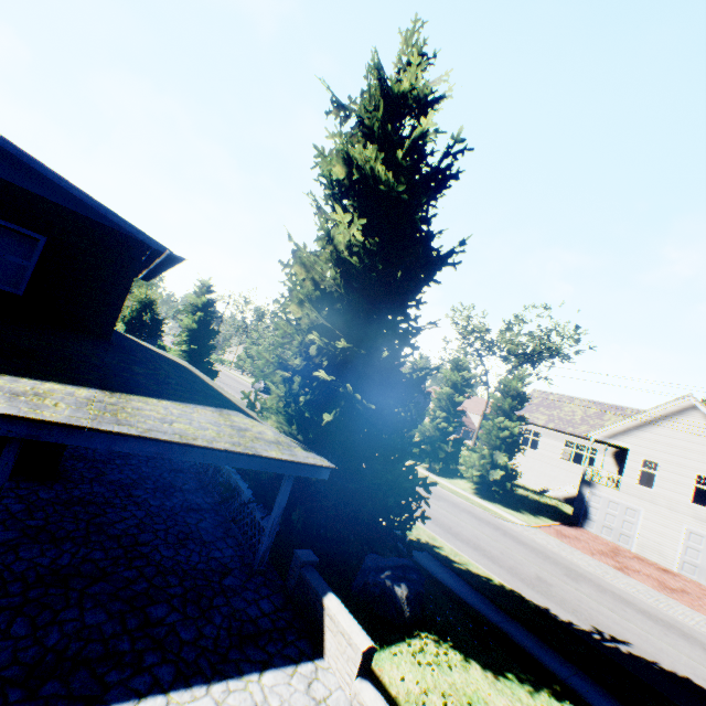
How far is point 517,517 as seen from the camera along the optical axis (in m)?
24.5

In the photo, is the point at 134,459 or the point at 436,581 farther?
the point at 134,459

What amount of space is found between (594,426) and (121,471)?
37552mm

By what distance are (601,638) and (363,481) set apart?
363 inches

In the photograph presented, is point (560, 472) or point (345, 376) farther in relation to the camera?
point (560, 472)

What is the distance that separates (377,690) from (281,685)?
5.26 ft

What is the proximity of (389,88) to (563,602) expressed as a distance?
17.9 meters

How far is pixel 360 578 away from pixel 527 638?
487 cm

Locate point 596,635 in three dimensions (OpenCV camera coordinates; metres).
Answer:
(7.67, 8.92, 11.12)

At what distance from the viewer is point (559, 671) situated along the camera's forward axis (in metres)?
8.45

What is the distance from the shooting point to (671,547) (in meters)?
22.6

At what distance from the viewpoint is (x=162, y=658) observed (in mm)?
5508

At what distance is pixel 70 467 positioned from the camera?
34.8 feet

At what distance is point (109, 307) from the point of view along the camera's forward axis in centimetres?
994

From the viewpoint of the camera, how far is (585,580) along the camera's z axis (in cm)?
1608

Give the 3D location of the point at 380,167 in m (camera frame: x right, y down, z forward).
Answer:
(0.67, -4.63, 8.80)

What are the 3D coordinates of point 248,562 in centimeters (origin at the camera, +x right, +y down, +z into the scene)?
(-260, 522, 882)

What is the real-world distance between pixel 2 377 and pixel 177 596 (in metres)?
5.07

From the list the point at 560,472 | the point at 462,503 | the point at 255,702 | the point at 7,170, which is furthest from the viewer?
the point at 560,472

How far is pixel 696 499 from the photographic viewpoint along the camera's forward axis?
32812mm

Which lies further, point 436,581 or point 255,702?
point 436,581

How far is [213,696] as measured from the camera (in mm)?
5172

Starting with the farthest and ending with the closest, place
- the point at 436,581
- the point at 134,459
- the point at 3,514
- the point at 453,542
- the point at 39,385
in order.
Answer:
1. the point at 453,542
2. the point at 134,459
3. the point at 436,581
4. the point at 3,514
5. the point at 39,385
